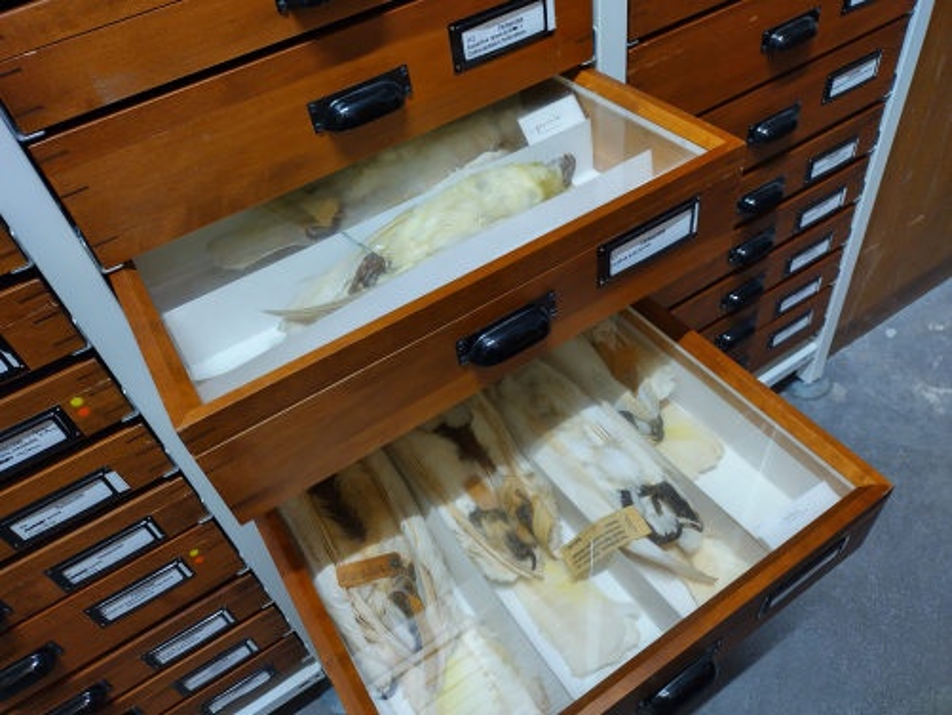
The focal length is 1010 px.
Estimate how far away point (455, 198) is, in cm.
95.3
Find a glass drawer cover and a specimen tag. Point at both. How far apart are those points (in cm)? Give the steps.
Glass drawer cover: pixel (392, 231), depth ≈ 94.2 cm
Specimen tag: pixel (603, 539), depth ≈ 97.2 cm
Offset in the image plane ≈ 35.6 cm
Depth offset = 97.2 - 94.2 = 3.0 cm
Distance = √(offset in the image plane² + depth offset²) = √(35.6² + 3.0²) = 35.7 cm
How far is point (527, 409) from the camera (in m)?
1.086
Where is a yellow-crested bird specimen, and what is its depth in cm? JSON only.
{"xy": [428, 234], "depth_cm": 92.9}
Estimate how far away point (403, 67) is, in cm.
86.0
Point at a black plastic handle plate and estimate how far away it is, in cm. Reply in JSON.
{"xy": [361, 101], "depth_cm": 83.9}
